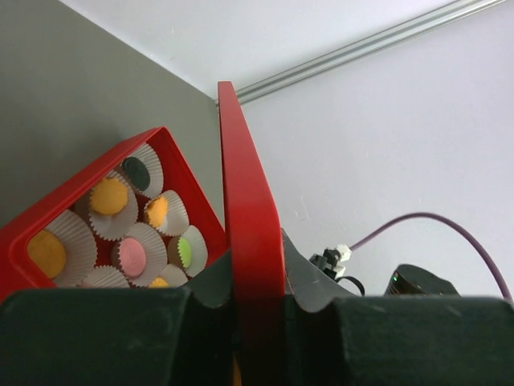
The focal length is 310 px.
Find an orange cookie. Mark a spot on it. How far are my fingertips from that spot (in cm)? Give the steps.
Where the fingertips would meet: at (263, 234), depth ~ 14.9 cm
Orange cookie: at (109, 195), depth ~ 33.6 cm
Ahead = object depth - fingertip depth = 33.6 - 14.9 = 18.7 cm
Right of the fingertips ~ -16.4 cm
Down from the fingertips ~ -1.8 cm
Straight-line distance = sqrt(ahead**2 + right**2 + down**2) = sqrt(18.7**2 + (-16.4)**2 + (-1.8)**2) = 24.9 cm
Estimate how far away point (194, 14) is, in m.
0.478
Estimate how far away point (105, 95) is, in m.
0.408
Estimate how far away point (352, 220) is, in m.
0.746
